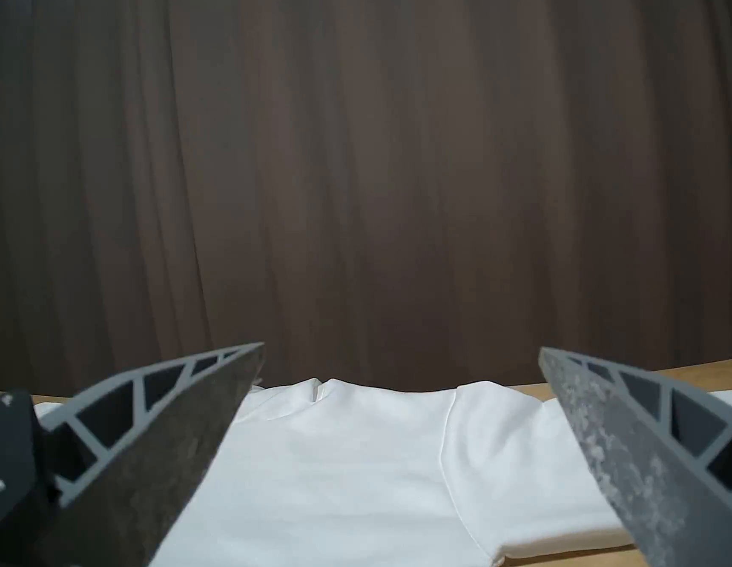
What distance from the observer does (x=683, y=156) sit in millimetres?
835

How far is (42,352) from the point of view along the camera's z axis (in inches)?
53.02

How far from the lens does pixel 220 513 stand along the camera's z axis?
33.1 cm

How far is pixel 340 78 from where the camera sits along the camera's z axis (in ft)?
3.304

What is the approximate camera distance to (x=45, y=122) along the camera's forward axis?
1182mm

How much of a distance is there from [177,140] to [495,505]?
1.178m

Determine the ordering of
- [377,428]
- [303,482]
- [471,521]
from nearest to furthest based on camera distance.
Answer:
[471,521] < [303,482] < [377,428]

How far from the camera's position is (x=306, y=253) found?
3.602ft

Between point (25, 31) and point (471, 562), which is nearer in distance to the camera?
point (471, 562)

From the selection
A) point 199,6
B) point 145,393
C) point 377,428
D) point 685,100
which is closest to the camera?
point 145,393

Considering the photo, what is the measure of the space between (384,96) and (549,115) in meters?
0.406

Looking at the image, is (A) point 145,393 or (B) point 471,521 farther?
(B) point 471,521

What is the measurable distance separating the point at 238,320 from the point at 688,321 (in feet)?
3.884

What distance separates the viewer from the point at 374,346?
1135 mm

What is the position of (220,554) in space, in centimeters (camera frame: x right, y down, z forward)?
(-10.3, 19.2, 28.6)

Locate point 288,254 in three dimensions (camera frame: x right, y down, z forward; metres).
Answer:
(-0.209, -0.074, 1.115)

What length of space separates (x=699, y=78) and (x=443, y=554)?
1.107 meters

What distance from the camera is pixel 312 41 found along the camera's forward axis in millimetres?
1003

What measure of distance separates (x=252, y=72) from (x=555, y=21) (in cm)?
77.4

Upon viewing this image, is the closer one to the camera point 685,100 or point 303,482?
point 303,482

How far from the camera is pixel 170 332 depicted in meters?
1.216

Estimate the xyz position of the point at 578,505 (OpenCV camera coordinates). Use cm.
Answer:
(14.4, 15.6, 27.0)

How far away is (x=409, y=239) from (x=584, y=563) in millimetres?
870
